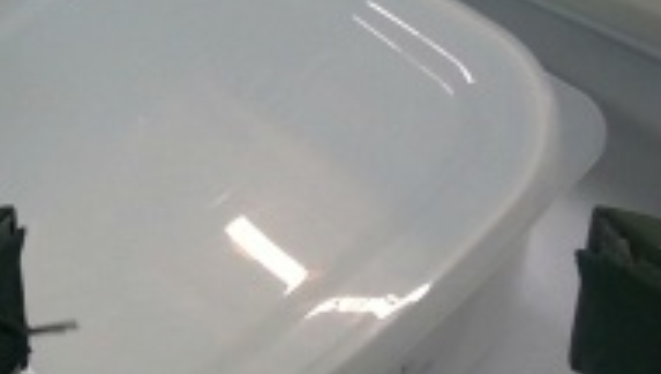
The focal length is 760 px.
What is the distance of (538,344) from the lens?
0.560 feet

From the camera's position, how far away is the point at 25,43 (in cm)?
16.3

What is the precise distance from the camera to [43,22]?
0.541 feet

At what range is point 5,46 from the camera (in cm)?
16.2

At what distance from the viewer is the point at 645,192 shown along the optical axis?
0.187 m

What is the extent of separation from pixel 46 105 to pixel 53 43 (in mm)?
17

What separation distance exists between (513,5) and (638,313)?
0.155 m

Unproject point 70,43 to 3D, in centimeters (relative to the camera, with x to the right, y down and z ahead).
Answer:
(-5.8, -3.2, 16.2)

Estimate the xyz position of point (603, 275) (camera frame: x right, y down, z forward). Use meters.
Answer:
(0.032, 0.011, 0.095)

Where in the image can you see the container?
(212, 157)

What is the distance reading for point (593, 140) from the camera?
197mm

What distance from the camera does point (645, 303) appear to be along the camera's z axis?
87mm

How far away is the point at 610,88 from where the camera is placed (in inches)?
8.08
